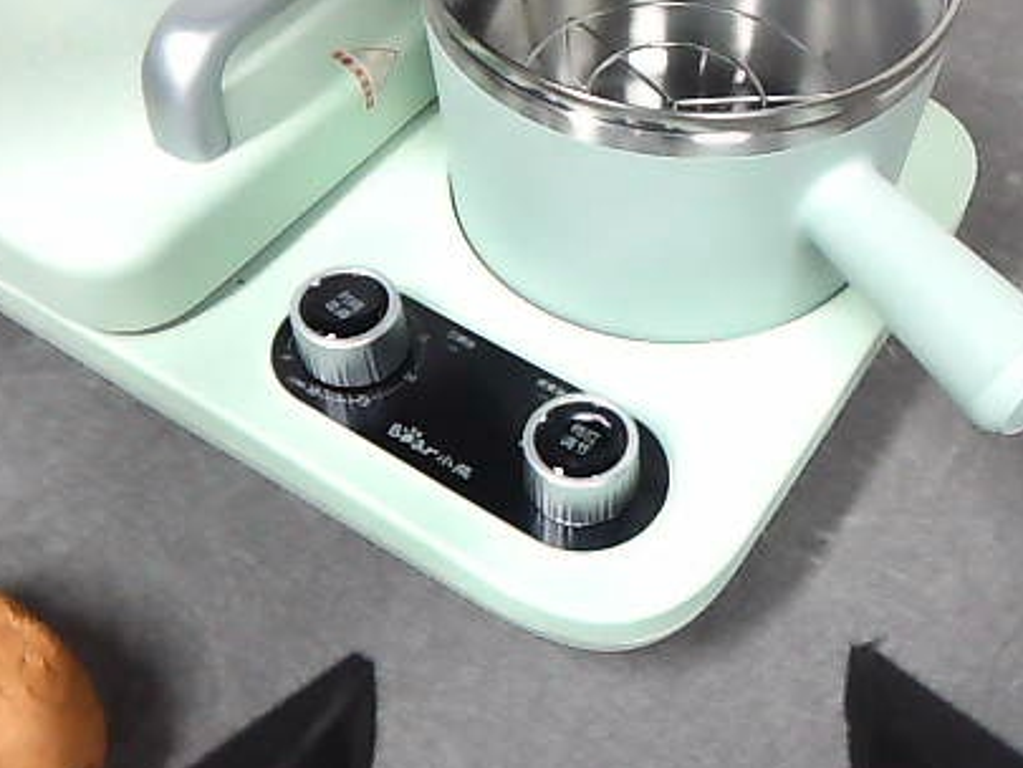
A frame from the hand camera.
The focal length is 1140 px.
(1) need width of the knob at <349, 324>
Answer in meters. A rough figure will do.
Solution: approx. 0.03 meters
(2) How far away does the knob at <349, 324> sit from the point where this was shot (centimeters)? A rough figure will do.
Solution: approx. 34 centimeters
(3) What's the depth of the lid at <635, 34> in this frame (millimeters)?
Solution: approx. 395 millimeters
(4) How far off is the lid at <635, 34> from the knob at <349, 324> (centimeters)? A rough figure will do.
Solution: approx. 15 centimeters
